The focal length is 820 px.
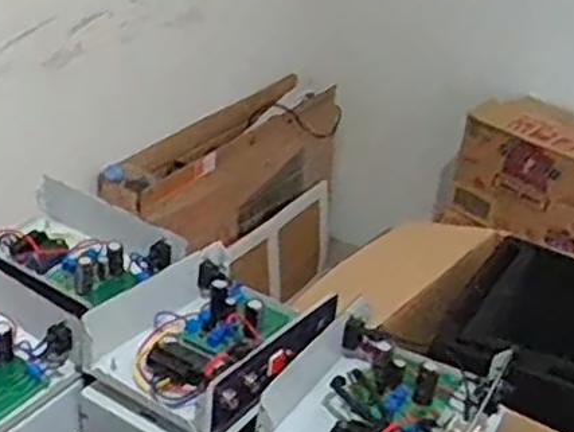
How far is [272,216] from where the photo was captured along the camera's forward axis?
2172 mm

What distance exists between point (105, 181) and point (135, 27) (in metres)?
0.43

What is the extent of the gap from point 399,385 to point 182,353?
0.20 meters

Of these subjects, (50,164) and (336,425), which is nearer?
(336,425)

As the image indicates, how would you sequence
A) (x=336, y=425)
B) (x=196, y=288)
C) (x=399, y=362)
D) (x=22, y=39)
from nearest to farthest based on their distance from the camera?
1. (x=336, y=425)
2. (x=399, y=362)
3. (x=196, y=288)
4. (x=22, y=39)

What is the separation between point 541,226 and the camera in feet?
6.34

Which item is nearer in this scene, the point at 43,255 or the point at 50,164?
the point at 43,255

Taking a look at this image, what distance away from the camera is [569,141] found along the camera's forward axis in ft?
6.28

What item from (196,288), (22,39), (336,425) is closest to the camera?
(336,425)

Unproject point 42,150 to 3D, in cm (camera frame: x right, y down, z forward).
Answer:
(-53.4, -14.4, 176.8)

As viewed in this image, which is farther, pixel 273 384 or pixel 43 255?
pixel 43 255

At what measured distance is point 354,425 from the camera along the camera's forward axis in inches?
25.82

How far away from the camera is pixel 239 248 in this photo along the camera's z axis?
2.18 meters

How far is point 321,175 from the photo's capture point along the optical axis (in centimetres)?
231.7

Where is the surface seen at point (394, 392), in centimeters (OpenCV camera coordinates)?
(9.2, 15.2, 70.7)

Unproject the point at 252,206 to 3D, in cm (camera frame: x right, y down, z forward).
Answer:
(-9.0, -2.3, 209.3)

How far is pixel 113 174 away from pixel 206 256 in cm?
88.5

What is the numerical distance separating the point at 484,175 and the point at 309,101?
0.49m

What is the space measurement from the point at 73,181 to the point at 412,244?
82.3cm

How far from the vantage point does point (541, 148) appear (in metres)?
1.99

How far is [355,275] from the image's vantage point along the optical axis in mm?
1610

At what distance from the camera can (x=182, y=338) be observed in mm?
768

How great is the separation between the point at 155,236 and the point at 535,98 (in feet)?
4.47
